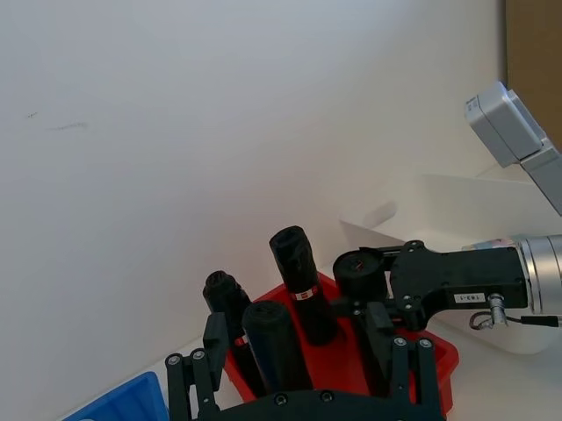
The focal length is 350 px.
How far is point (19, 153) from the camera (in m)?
0.40
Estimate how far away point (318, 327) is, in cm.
43.6
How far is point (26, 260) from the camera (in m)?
0.42
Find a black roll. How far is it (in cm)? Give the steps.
Position in the image: (268, 324)
Endpoints: (253, 356), (298, 340)
Size in the image = √((298 − 253)² + (356 − 340)²) = 48 px
Actual size ≈ 3.9 cm
Distance = focal length × actual size ÷ size in the image = 350 × 3.9 ÷ 48 = 28.4 cm
